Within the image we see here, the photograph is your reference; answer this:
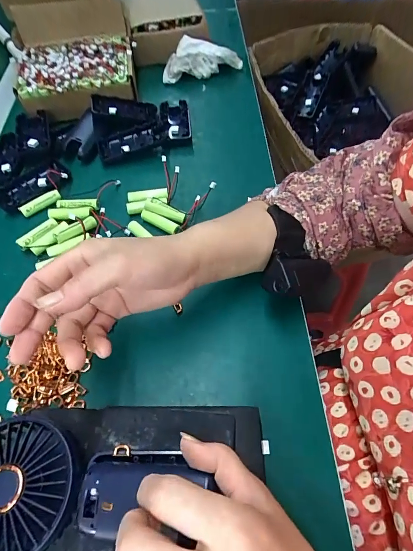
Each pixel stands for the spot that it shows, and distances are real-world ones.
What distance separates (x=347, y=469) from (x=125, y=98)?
0.543 metres

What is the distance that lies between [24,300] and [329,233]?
0.910 feet

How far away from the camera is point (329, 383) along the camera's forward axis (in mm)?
328

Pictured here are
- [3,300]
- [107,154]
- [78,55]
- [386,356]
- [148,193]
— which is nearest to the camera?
[386,356]

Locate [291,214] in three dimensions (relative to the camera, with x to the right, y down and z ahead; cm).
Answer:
(8.0, -5.7, 30.1)

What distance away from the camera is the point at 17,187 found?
1.432ft

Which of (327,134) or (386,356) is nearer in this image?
(386,356)

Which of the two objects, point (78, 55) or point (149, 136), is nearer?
point (149, 136)

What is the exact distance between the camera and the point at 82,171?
451 millimetres

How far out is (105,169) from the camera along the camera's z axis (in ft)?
1.480

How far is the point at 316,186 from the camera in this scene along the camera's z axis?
1.033 feet

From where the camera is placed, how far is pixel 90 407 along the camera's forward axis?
28.7 centimetres

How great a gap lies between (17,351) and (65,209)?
21.8 centimetres

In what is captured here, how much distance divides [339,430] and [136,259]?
241 millimetres

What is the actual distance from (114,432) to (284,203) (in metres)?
0.246

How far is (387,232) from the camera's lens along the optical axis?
297mm

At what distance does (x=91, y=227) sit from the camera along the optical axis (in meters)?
0.392

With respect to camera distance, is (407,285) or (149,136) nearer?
(407,285)

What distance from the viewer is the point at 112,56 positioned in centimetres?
50.2

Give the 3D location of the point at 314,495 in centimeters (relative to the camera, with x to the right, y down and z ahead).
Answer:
(8.4, 17.0, 24.9)

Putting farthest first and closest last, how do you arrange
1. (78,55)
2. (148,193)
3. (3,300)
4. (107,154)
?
(78,55)
(107,154)
(148,193)
(3,300)

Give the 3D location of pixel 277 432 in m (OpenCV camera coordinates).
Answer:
(0.061, 0.134, 0.274)

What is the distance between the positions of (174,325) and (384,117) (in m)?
0.623
